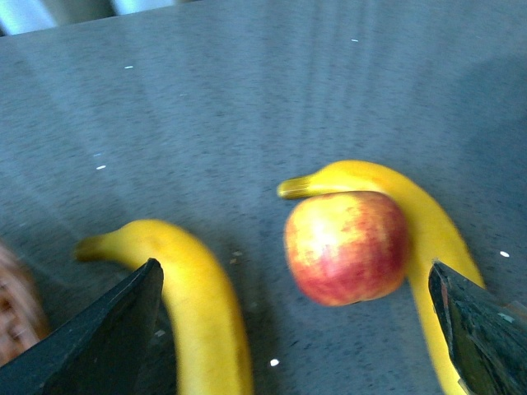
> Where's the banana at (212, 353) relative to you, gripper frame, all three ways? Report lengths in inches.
That's 1.4 inches left, 3.4 inches down and 1.2 inches forward.
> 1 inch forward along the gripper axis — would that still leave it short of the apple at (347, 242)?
Yes
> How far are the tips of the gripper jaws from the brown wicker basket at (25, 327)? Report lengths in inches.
Around 4.9 inches to the brown wicker basket at (25, 327).
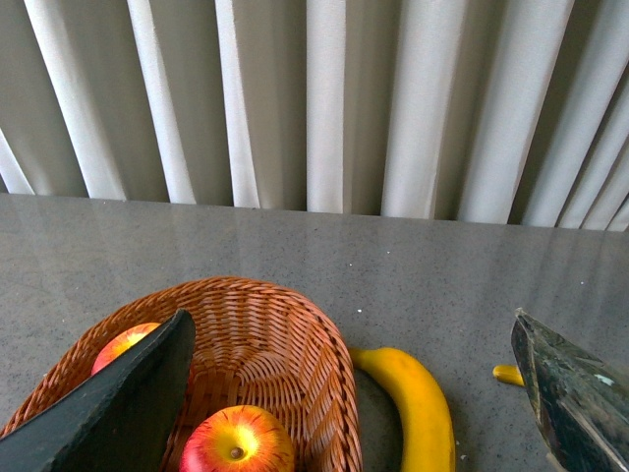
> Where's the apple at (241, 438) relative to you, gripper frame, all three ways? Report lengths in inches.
That's 2.2 inches left, 6.4 inches down and 3.0 inches forward.
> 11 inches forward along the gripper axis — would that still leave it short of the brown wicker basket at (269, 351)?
No
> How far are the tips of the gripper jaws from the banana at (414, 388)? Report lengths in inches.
Around 10.4 inches to the banana at (414, 388).
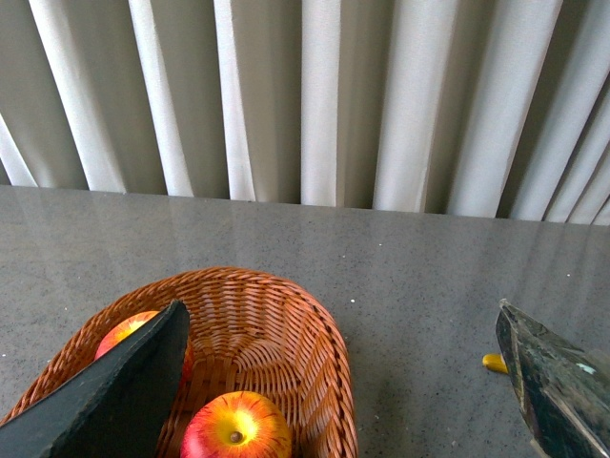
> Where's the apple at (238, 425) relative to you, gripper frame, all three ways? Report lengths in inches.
That's 2.0 inches left, 6.4 inches down and 3.0 inches forward.
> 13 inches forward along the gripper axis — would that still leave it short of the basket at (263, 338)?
No
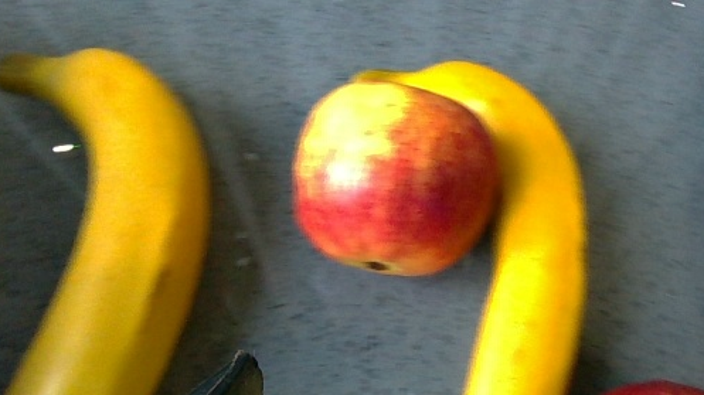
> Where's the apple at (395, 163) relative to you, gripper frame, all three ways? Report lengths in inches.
That's 0.8 inches left, 0.2 inches up and 3.7 inches forward.
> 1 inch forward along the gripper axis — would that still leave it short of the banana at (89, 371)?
Yes
